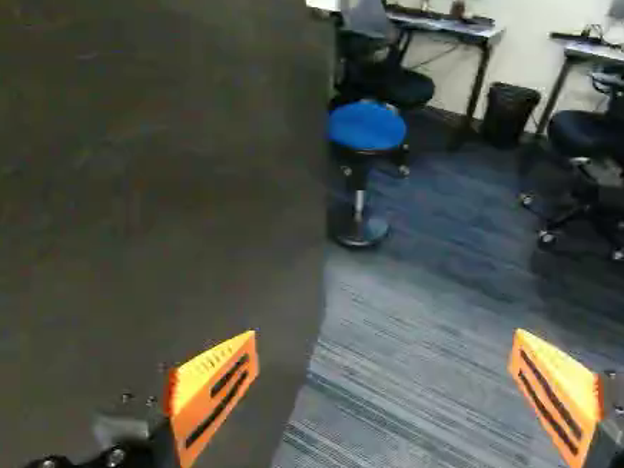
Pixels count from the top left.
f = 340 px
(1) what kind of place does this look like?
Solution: it looks like an office with desks along the wall and a carpeted floor.
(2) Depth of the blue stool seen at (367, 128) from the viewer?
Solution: 132.5cm
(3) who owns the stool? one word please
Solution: unknown
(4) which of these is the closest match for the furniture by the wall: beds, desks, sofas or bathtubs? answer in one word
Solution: desks
